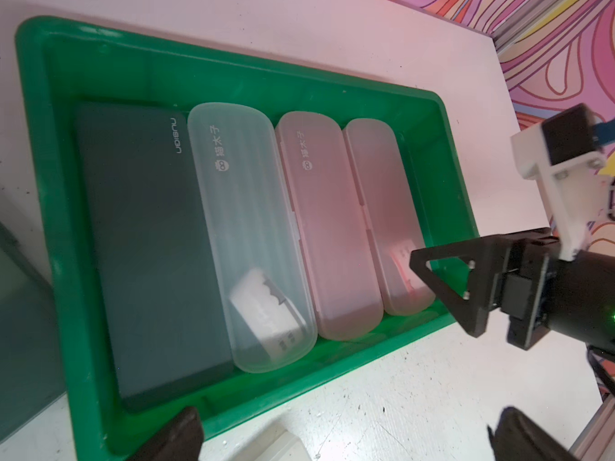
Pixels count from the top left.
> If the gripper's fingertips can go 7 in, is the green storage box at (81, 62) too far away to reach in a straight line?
Yes.
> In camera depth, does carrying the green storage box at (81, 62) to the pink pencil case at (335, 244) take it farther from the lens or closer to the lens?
Farther.
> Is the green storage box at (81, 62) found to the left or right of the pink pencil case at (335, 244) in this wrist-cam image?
Left.
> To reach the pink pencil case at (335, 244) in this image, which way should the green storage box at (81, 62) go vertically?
Down.
